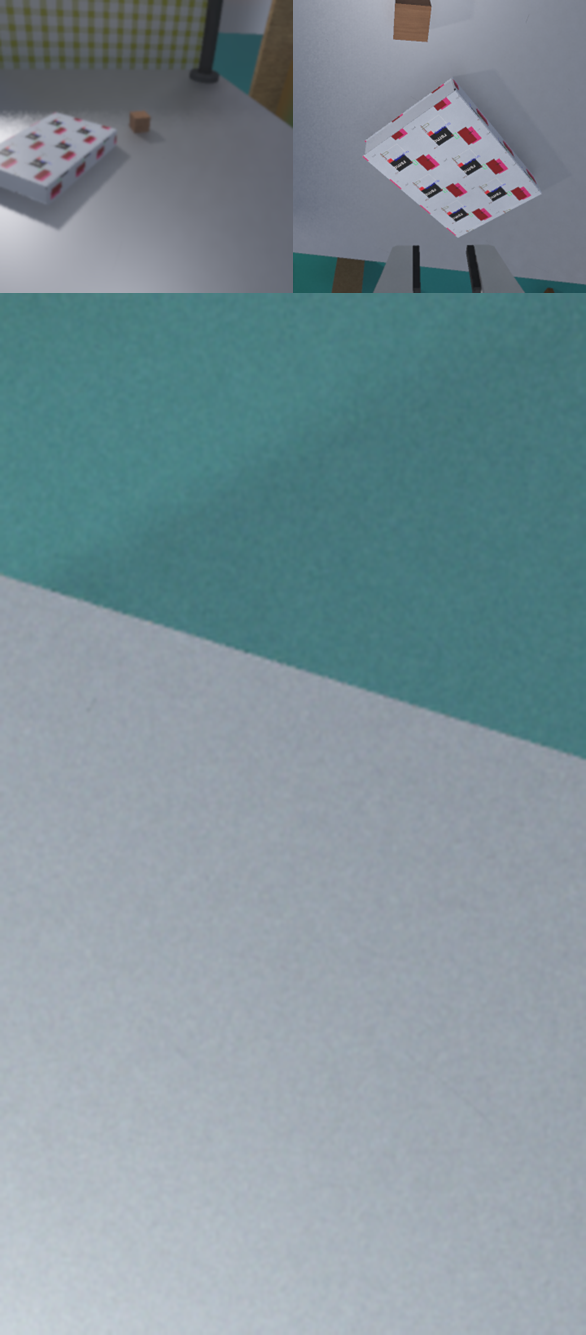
- whats closer to the camera the book located at (452, 161) or point (555, 221)
(a) point (555, 221)
(b) the book located at (452, 161)
- b
- whats closer to the camera the cube located at (412, 19) or point (310, 238)
(a) the cube located at (412, 19)
(b) point (310, 238)
- a
- whats closer to the camera point (425, 142) or point (506, 208)
(a) point (425, 142)
(b) point (506, 208)
- a
- whats closer to the camera point (470, 142) or point (426, 290)
(a) point (426, 290)
(b) point (470, 142)
- b
